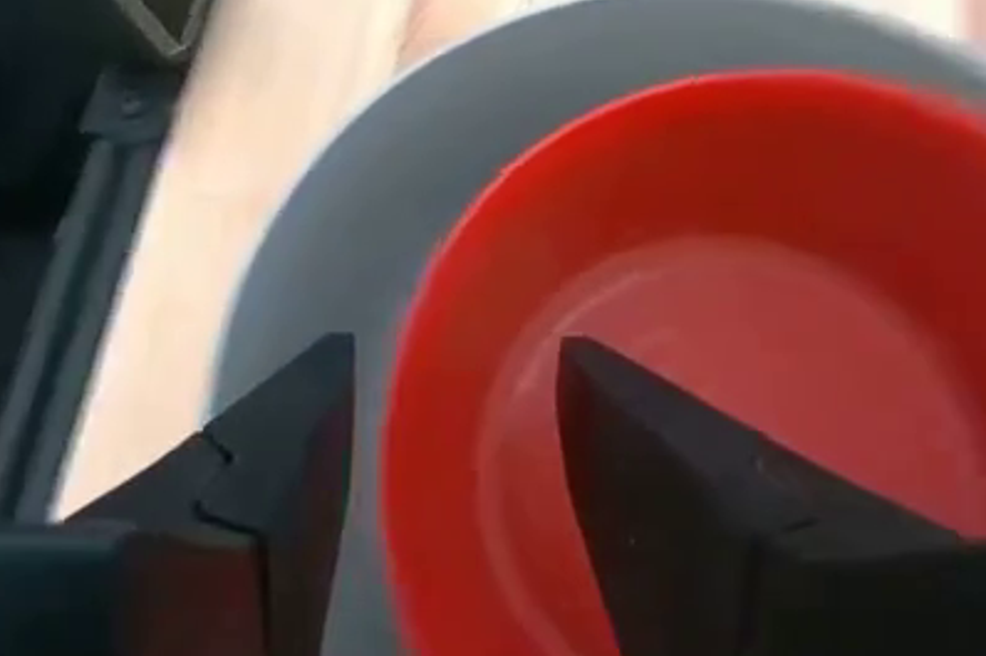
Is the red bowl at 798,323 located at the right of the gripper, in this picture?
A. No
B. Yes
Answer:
B
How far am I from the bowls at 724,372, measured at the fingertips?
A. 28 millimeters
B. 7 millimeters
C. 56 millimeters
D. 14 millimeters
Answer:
C
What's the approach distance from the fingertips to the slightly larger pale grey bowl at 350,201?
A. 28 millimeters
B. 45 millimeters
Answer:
B
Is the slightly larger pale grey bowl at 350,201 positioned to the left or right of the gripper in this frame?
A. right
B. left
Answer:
B
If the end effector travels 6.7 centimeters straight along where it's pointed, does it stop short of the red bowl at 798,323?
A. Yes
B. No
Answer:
B
